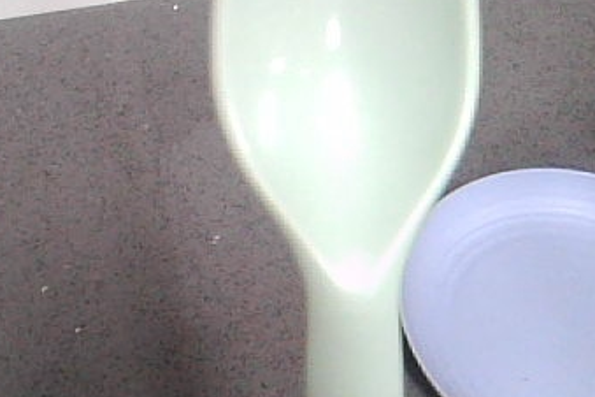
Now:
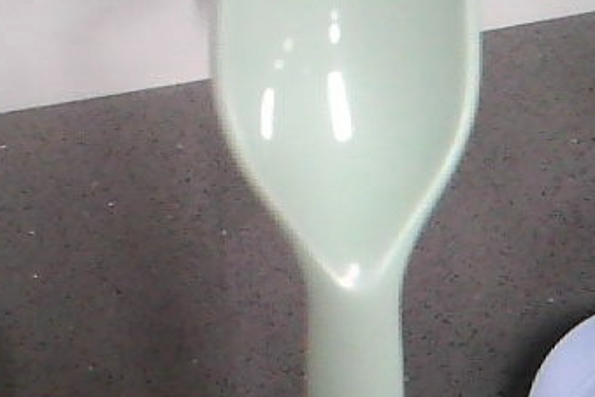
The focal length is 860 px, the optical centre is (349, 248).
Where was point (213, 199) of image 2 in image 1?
[137, 99]
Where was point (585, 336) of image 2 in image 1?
[460, 201]
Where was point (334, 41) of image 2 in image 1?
moved
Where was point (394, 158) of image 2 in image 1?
moved
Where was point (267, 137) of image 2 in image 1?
moved
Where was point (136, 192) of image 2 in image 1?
[66, 93]
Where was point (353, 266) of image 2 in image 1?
moved
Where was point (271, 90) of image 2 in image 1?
moved
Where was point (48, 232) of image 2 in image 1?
out of view
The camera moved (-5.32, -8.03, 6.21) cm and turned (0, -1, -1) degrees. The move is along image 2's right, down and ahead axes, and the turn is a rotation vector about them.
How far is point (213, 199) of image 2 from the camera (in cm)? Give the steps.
Match in image 1: (137, 99)
Lens distortion: small
With the camera's turn undone = (137, 99) rotated by (0, 1, 1) degrees = (155, 96)
Parallax in y = 96 - 199 = -103 px
Pixels from centre = 96 - 248 = -152 px
Depth = (focal length × move down - pixels from centre × move ahead) / parallax = (860 × (-8.03) - (-152) × 6.21) / (-103) = (-6905.8 - (-943.92)) / (-103) = -5961.88 / (-103) = 57.9 cm
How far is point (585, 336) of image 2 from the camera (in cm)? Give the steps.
Match in image 1: (460, 201)
Lens distortion: small
With the camera's turn undone = (460, 201) rotated by (0, 1, 1) degrees = (476, 203)
Parallax in y = 203 - 336 = -133 px
Pixels from centre = 203 - 248 = -45 px
Depth = (focal length × move down - pixels from centre × move ahead) / parallax = (860 × (-8.03) - (-45) × 6.21) / (-133) = (-6905.8 - (-279.45)) / (-133) = -6626.35 / (-133) = 49.8 cm
